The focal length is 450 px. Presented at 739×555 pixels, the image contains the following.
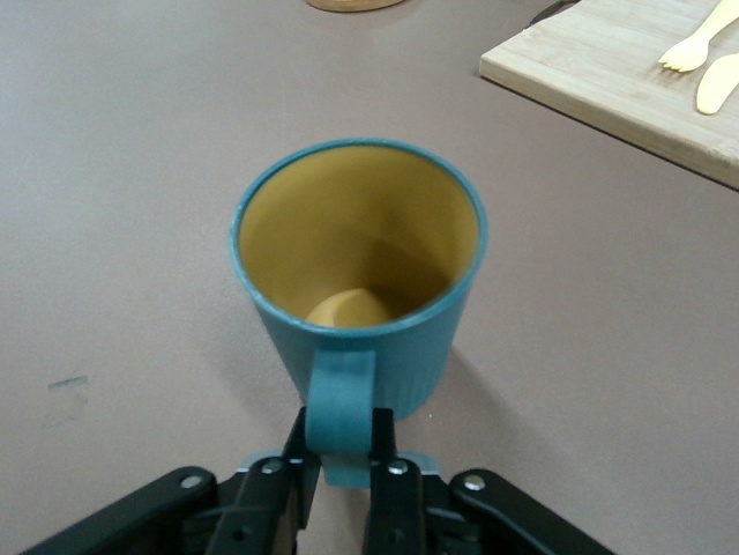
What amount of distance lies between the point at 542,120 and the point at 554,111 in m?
0.016

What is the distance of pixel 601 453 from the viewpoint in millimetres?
188

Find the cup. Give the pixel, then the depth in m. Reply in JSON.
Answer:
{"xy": [357, 265], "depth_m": 0.217}

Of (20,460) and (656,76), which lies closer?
(20,460)

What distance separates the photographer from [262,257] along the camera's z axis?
0.558ft

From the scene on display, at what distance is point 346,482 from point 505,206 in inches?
7.60

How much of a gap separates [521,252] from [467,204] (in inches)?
4.65

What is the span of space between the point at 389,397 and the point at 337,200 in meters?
0.081

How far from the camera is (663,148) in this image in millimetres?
289

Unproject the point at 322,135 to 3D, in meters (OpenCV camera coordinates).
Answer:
(-0.038, -0.112, 0.341)

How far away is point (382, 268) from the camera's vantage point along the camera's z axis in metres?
0.216

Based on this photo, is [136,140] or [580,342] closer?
[580,342]

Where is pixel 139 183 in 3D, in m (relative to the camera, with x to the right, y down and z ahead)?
(-0.172, -0.073, 0.326)

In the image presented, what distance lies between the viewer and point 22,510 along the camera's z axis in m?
0.195

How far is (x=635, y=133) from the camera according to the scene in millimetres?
298

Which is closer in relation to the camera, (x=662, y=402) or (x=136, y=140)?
(x=662, y=402)

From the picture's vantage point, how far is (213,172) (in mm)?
325

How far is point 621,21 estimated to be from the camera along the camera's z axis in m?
0.373

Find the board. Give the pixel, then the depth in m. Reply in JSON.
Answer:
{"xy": [612, 59], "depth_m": 0.338}
